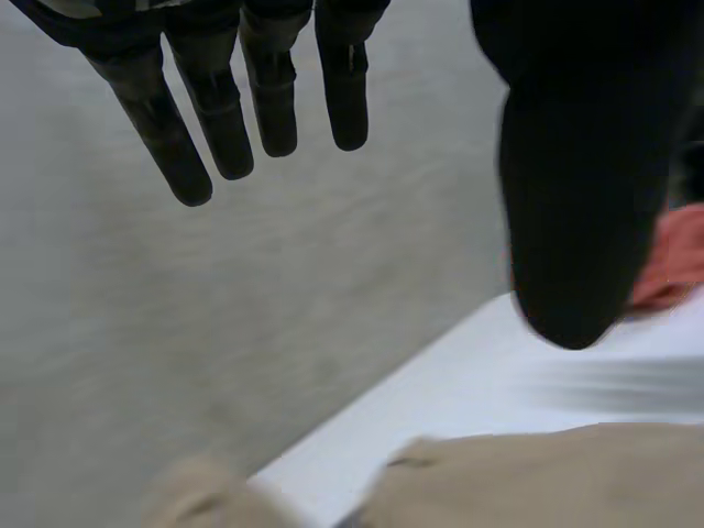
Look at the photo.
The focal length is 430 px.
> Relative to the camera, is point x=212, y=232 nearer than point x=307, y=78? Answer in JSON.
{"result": true}
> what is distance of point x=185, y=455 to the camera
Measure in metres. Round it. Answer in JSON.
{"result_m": 0.58}
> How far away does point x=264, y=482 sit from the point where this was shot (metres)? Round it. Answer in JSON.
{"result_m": 0.58}
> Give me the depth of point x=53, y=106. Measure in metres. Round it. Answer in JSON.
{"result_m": 0.58}
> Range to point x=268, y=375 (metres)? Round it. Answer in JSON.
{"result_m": 0.66}
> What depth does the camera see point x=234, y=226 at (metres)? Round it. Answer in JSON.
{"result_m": 0.68}
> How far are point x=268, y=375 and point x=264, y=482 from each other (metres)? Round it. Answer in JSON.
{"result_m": 0.15}
